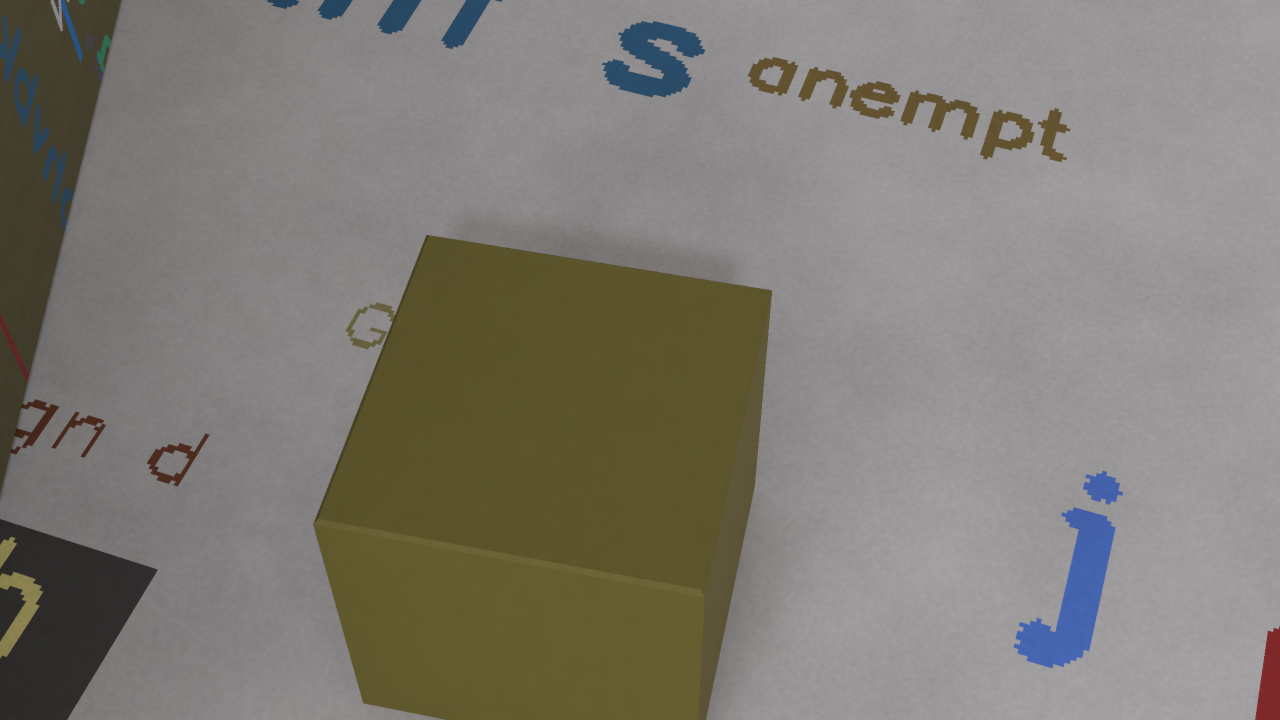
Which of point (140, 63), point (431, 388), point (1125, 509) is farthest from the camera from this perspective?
point (140, 63)

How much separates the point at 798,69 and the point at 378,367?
12.3 centimetres

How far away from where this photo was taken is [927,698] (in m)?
0.23

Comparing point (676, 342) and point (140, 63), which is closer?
point (676, 342)

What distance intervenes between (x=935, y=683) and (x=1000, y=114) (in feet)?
0.36

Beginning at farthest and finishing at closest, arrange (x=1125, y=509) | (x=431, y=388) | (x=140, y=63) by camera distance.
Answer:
(x=140, y=63) > (x=1125, y=509) > (x=431, y=388)

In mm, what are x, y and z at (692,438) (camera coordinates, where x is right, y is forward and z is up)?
(6, 197, -9)

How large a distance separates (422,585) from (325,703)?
38 mm

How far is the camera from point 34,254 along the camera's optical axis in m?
0.26

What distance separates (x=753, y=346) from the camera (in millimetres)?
205

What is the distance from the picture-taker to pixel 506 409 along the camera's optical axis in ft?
0.65

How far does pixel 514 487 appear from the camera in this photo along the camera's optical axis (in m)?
0.19

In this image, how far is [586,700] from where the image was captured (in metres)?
0.21

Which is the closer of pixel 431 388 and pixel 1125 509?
pixel 431 388

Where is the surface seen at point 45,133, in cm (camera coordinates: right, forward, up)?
(-9.2, 26.7, 3.5)

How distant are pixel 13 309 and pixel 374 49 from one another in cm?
8.3

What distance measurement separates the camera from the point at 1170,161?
285 millimetres

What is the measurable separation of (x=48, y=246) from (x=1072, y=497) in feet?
0.52

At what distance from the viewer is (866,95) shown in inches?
11.60

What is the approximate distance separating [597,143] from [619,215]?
1.7cm

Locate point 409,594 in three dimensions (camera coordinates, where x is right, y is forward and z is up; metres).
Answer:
(-0.026, 0.198, -0.027)

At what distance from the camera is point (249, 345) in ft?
0.86

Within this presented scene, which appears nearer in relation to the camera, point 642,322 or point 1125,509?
point 642,322
